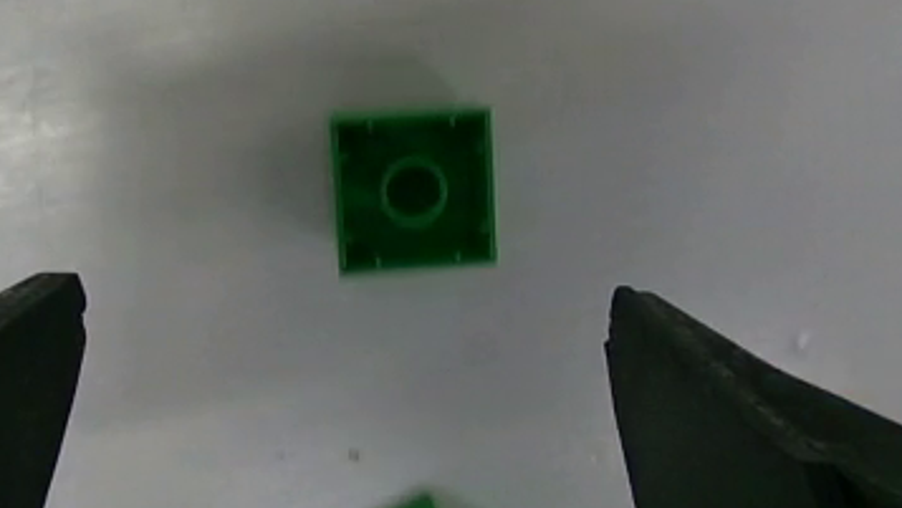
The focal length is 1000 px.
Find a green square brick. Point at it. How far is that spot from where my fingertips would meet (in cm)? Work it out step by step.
Where the fingertips would meet: at (338, 307), depth ≈ 14.9 cm
Green square brick: at (415, 200), depth ≈ 19.7 cm
Ahead = object depth − fingertip depth = 19.7 − 14.9 = 4.8 cm
Right of the fingertips ≈ 1.3 cm
Down from the fingertips ≈ -1.6 cm
Total distance = √(ahead² + right² + down²) = √(4.8² + 1.3² + (-1.6)²) = 5.2 cm
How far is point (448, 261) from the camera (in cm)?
20.0
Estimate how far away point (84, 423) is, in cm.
21.8
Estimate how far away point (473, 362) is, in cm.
22.6
